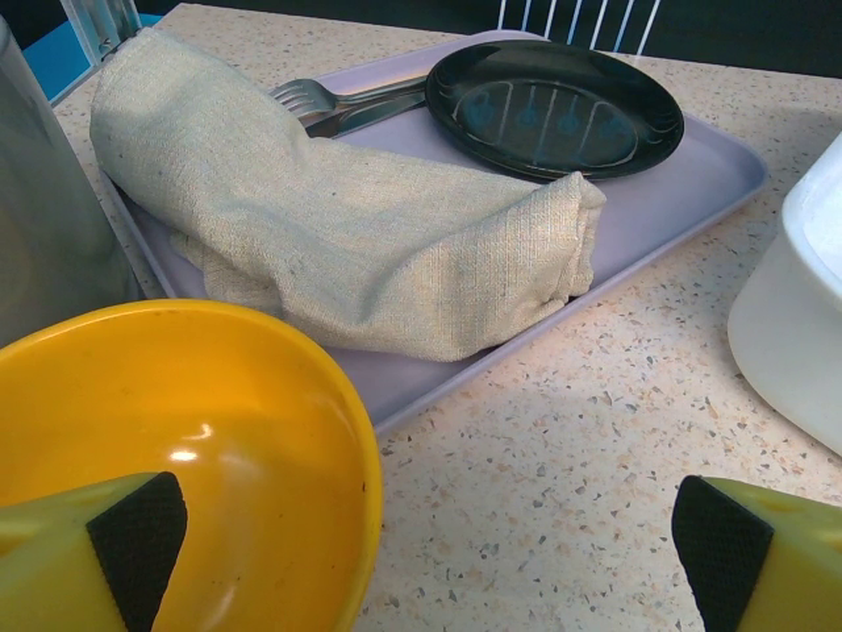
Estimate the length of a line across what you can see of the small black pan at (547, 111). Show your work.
True span ≈ 14.6 cm
Edge pixels: (425, 86), (680, 137)
Span in pixels = √((680 − 425)² + (137 − 86)²) = 260 px
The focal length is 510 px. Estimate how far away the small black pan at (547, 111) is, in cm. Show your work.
Depth = focal length × true span / span in pixels = 510 × 14.6 / 260 = 28.6 cm
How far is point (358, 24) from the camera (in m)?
0.402
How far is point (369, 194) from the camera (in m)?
0.237
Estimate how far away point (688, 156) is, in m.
0.299
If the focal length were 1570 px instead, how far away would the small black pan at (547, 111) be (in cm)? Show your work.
Depth = focal length × true span / span in pixels = 1570 × 14.6 / 260 = 88.2 cm
